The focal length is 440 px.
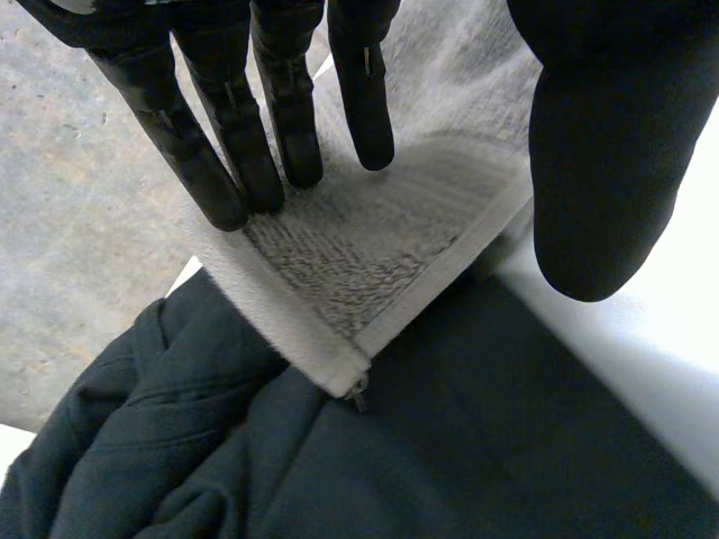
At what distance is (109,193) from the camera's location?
18.29 inches

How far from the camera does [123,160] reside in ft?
1.525

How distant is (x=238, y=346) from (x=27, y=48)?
43.8cm

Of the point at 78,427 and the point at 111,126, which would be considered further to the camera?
the point at 111,126

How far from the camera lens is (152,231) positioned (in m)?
0.492

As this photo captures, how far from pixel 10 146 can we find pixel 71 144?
0.049m

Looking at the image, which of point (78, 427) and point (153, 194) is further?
point (153, 194)

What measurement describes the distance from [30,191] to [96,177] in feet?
0.191

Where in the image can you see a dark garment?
[225, 449]

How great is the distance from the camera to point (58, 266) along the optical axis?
45.2 centimetres

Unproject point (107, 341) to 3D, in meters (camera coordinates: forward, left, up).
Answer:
(0.488, 0.282, -0.077)

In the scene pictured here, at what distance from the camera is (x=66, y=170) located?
44.1 cm

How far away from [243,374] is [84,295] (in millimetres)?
408

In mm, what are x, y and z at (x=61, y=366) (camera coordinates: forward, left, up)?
(469, 321, -100)

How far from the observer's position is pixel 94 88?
44.0 centimetres

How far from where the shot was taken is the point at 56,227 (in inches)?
17.52

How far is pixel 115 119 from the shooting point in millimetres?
455
